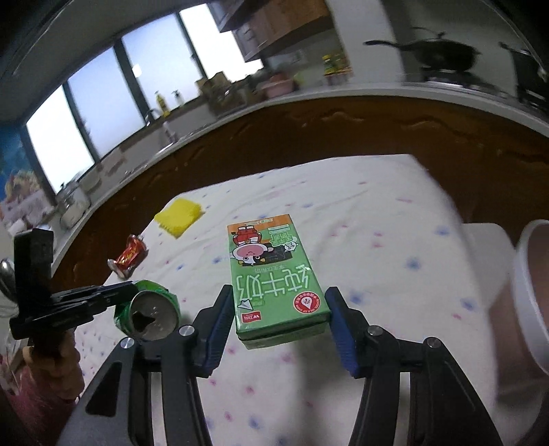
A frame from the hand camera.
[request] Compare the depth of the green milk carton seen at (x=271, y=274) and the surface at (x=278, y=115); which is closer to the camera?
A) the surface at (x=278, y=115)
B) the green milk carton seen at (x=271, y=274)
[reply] B
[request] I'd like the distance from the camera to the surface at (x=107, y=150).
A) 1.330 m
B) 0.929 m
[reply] A
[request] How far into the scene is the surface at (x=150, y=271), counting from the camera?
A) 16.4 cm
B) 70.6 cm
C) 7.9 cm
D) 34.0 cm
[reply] D
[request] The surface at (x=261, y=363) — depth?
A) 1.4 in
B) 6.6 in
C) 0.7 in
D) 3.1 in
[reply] B
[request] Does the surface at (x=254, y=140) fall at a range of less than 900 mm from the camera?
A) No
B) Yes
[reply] A
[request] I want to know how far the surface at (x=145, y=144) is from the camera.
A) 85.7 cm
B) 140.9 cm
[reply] B
